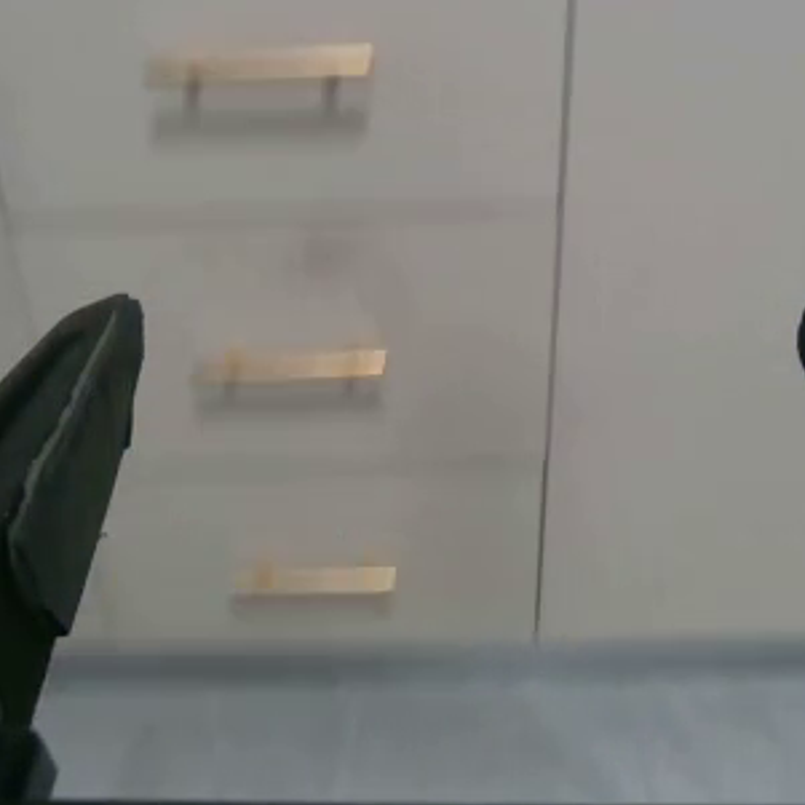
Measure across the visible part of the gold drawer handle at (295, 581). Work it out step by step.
Actual size ≈ 15.2 cm
Edges: (236, 581), (394, 581)
Size in pixels = 394 - 236 = 158 px
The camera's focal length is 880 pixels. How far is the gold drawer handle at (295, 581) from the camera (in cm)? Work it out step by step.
Distance from the camera = focal length * actual size / size in pixels = 880 * 15.2 / 158 = 84.7 cm
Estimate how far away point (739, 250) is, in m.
0.672
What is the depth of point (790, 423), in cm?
76.1
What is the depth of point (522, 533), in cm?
80.9
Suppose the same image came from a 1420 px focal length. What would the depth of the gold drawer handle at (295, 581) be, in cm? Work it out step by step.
Distance from the camera = focal length * actual size / size in pixels = 1420 * 15.2 / 158 = 136.6 cm
